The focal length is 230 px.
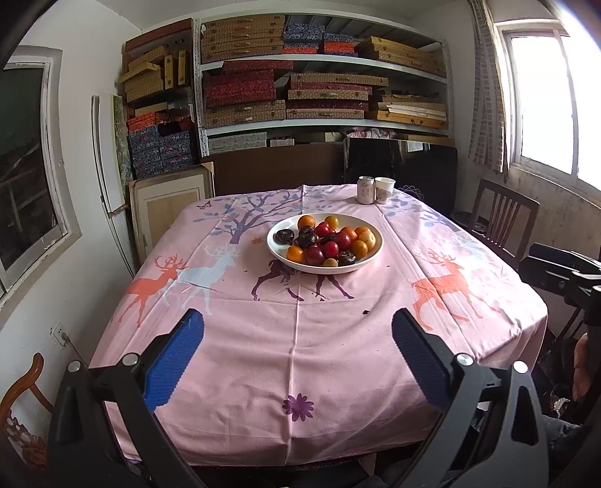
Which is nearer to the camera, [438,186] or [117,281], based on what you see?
[117,281]

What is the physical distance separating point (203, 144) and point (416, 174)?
150.1 centimetres

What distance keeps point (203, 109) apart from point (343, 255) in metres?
1.379

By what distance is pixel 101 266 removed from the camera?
1.050m

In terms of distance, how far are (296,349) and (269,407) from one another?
0.095 metres

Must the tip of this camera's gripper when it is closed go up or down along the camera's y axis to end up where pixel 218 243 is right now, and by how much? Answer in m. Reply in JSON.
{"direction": "up", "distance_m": 0.046}

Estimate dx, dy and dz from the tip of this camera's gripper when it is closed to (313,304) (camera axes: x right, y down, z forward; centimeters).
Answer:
(2.7, 5.9, 24.2)

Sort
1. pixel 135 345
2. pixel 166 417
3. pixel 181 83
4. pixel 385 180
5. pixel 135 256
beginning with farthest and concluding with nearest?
pixel 135 256 → pixel 181 83 → pixel 385 180 → pixel 135 345 → pixel 166 417

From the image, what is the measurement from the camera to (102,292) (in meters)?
1.036

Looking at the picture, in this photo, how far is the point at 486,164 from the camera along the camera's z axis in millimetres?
1139

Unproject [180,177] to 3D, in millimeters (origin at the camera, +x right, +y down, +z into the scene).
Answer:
(-771, -460, 1340)

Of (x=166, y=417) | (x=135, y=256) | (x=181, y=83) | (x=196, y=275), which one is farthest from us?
(x=135, y=256)

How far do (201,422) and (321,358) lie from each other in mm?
170

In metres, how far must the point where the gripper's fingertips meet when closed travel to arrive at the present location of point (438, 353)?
0.082

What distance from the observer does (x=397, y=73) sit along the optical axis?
4.318ft

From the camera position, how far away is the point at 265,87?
44.88 inches

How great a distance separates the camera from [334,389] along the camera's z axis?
0.737 ft

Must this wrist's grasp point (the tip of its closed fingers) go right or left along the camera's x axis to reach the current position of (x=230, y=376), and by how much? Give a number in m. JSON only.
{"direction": "left", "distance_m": 0.083}

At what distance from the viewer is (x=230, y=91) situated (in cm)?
111.8

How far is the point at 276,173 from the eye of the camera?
1468 millimetres

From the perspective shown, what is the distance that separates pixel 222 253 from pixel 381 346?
399 millimetres

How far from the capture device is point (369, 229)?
521mm

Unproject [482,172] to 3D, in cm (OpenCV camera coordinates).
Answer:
(136.7, -55.5, 123.9)

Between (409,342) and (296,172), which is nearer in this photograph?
(409,342)

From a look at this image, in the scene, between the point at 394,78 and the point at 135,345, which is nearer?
the point at 135,345

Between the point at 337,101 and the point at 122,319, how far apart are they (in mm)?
1620

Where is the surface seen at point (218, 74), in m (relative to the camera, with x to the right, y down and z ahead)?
(-0.515, -1.125, 1.133)
